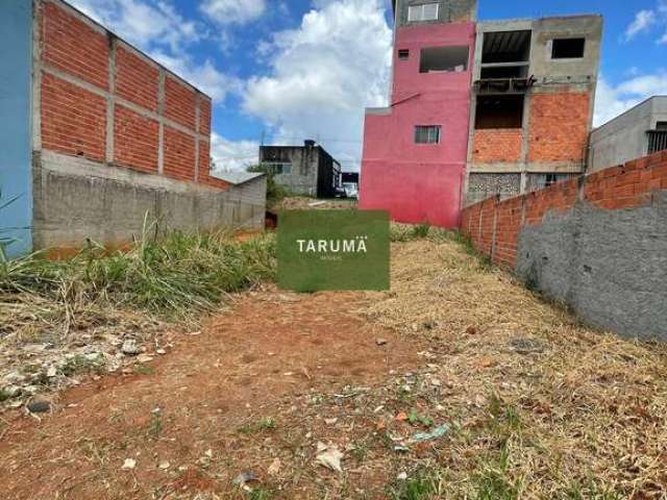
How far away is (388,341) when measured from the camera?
2650 millimetres

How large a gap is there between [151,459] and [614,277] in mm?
3061

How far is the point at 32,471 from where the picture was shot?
4.27ft

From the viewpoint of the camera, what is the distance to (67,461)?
1339mm

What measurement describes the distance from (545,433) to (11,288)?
393 cm

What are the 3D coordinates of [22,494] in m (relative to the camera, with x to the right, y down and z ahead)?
(-1.13, 0.89, 1.20)

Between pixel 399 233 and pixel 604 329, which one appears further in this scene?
pixel 399 233

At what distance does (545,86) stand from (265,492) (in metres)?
14.3

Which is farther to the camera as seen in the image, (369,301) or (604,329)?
(369,301)

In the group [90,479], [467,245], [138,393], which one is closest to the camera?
[90,479]

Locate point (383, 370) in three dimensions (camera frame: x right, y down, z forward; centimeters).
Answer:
(32, 78, 213)

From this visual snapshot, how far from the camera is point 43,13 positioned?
4.47 metres

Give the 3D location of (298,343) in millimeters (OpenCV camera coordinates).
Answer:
(-281, 750, 2648)

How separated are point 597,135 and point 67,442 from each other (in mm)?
14071

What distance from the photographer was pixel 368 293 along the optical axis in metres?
4.18

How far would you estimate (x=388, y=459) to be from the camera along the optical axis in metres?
1.32

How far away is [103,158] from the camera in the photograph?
5617mm

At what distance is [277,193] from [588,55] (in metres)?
13.3

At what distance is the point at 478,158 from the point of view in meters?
11.9

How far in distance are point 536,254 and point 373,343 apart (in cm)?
244

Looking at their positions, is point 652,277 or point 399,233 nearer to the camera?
point 652,277

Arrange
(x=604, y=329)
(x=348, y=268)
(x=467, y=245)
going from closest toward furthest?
1. (x=604, y=329)
2. (x=348, y=268)
3. (x=467, y=245)

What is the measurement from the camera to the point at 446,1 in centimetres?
1278
